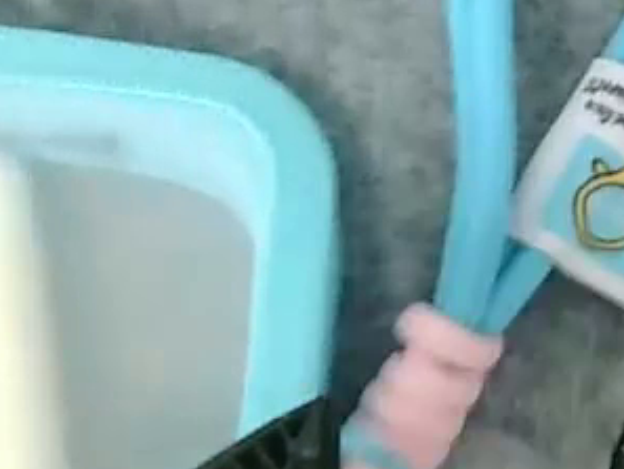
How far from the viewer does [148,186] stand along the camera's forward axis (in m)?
0.153

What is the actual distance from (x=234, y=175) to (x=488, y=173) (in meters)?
0.039

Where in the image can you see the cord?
(488, 9)

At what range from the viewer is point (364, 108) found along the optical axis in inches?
5.80

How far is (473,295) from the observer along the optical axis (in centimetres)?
13.9

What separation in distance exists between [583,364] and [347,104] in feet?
0.177

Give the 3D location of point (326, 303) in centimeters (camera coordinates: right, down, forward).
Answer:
(0.2, 1.0, 14.1)

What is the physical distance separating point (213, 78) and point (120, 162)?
2.2 centimetres

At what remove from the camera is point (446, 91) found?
0.145 metres

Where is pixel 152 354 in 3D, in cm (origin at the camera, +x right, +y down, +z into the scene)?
(-2.5, 1.9, 15.4)

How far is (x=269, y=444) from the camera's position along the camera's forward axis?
0.384ft

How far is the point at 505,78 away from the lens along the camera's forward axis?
0.135 m

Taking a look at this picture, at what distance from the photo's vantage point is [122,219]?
0.155m

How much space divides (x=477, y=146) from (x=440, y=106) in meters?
0.012

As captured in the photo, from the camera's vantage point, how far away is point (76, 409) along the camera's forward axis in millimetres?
157
